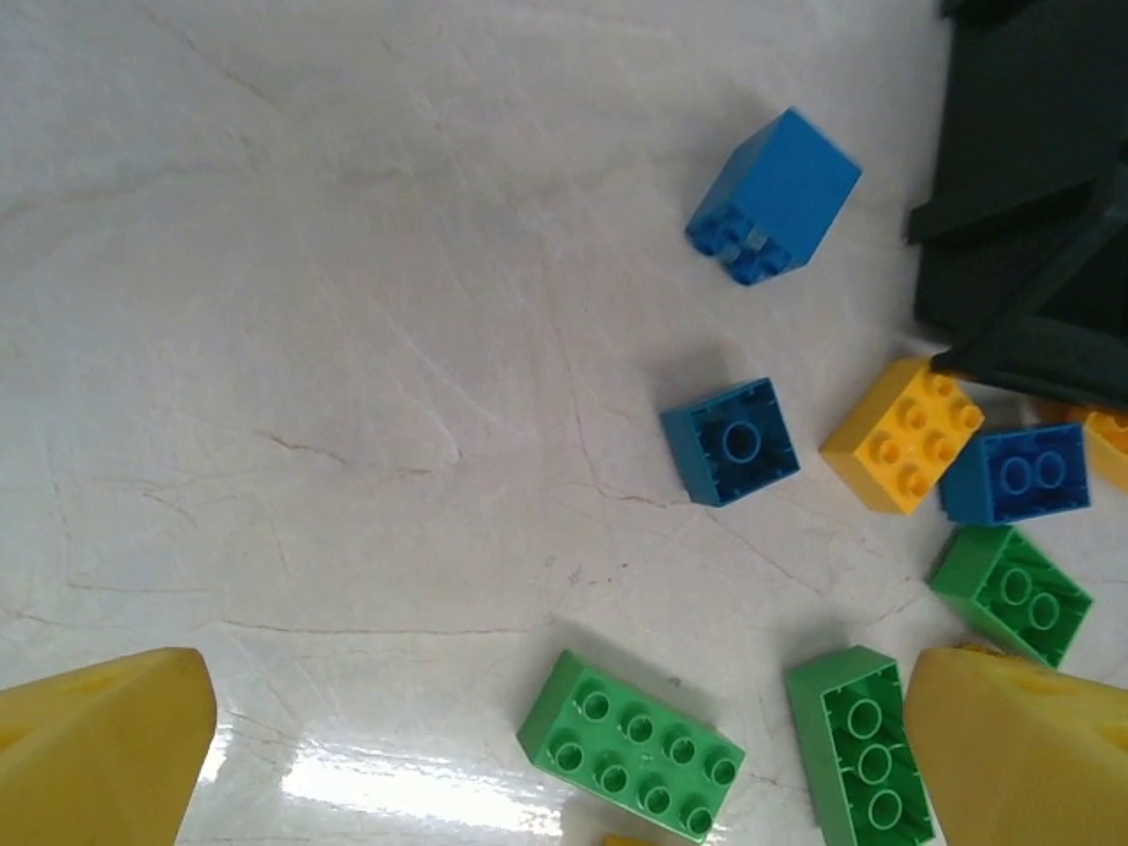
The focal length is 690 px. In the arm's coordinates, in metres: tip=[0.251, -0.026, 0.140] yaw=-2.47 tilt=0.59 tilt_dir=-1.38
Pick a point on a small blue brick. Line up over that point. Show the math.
Small blue brick: pixel (730, 441)
Where the gripper would land: (436, 565)
Offset right in the image: about 0.092 m
Offset up in the image: about 0.038 m
Image right, in the arm's axes = (cos(yaw), sin(yaw)) = (cos(-2.47), sin(-2.47)) = (-0.783, -0.622)
Image up, in the arm's axes = (-sin(yaw), cos(yaw)) = (0.622, -0.783)
Move = offset right * image right + offset up * image up = 0.092 * (-0.783, -0.622) + 0.038 * (0.622, -0.783) = (-0.048, -0.087) m
New position = tip + move = (0.251, -0.026) + (-0.048, -0.087) = (0.203, -0.113) m
Length of the move = sqrt((-0.048)^2 + (-0.087)^2) = 0.099 m
Lined up before the move (within 0.02 m)? 0.099 >= 0.02, so no
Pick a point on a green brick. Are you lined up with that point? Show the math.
Green brick: pixel (593, 732)
Where the gripper would land: (436, 565)
Offset right in the image: about 0.044 m
Offset up in the image: about -0.049 m
Image right, in the arm's axes = (cos(yaw), sin(yaw)) = (cos(-2.47), sin(-2.47)) = (-0.783, -0.622)
Image up, in the arm's axes = (-sin(yaw), cos(yaw)) = (0.622, -0.783)
Move = offset right * image right + offset up * image up = 0.044 * (-0.783, -0.622) + (-0.049) * (0.622, -0.783) = (-0.065, 0.011) m
New position = tip + move = (0.251, -0.026) + (-0.065, 0.011) = (0.186, -0.015) m
Length of the move = sqrt((-0.065)^2 + 0.011^2) = 0.066 m
Lined up (within 0.02 m)? 0.066 >= 0.02, so no
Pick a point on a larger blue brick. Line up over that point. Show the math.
Larger blue brick: pixel (762, 221)
Where the gripper would land: (436, 565)
Offset right in the image: about 0.092 m
Offset up in the image: about 0.103 m
Image right, in the arm's axes = (cos(yaw), sin(yaw)) = (cos(-2.47), sin(-2.47)) = (-0.783, -0.622)
Image up, in the arm's axes = (-sin(yaw), cos(yaw)) = (0.622, -0.783)
Move = offset right * image right + offset up * image up = 0.092 * (-0.783, -0.622) + 0.103 * (0.622, -0.783) = (-0.008, -0.138) m
New position = tip + move = (0.251, -0.026) + (-0.008, -0.138) = (0.243, -0.164) m
Length of the move = sqrt((-0.008)^2 + (-0.138)^2) = 0.138 m
Lined up before the move (within 0.02 m)? 0.138 >= 0.02, so no
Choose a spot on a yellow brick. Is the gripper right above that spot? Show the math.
Yellow brick: pixel (913, 422)
Where the gripper would land: (436, 565)
Offset right in the image: about 0.159 m
Offset up in the image: about 0.044 m
Image right, in the arm's axes = (cos(yaw), sin(yaw)) = (cos(-2.47), sin(-2.47)) = (-0.783, -0.622)
Image up, in the arm's axes = (-sin(yaw), cos(yaw)) = (0.622, -0.783)
Move = offset right * image right + offset up * image up = 0.159 * (-0.783, -0.622) + 0.044 * (0.622, -0.783) = (-0.097, -0.133) m
New position = tip + move = (0.251, -0.026) + (-0.097, -0.133) = (0.154, -0.159) m
Length of the move = sqrt((-0.097)^2 + (-0.133)^2) = 0.165 m
Lined up (within 0.02 m)? 0.165 >= 0.02, so no
